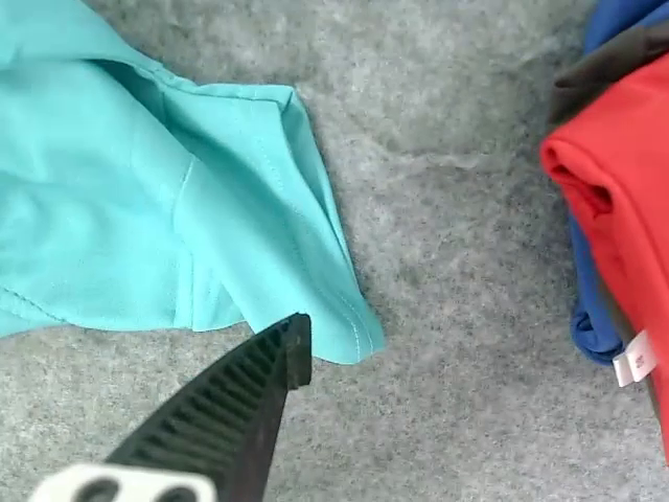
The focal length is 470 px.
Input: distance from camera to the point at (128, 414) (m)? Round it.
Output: It's 0.21 metres away.
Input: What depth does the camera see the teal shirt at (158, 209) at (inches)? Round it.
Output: Roughly 7 inches.
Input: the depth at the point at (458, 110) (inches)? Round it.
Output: Looks like 7 inches.
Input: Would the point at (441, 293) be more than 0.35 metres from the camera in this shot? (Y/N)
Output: N
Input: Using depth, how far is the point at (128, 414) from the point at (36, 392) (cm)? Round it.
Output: Somewhere around 4 centimetres.
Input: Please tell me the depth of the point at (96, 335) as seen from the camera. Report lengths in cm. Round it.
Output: Approximately 20 centimetres.
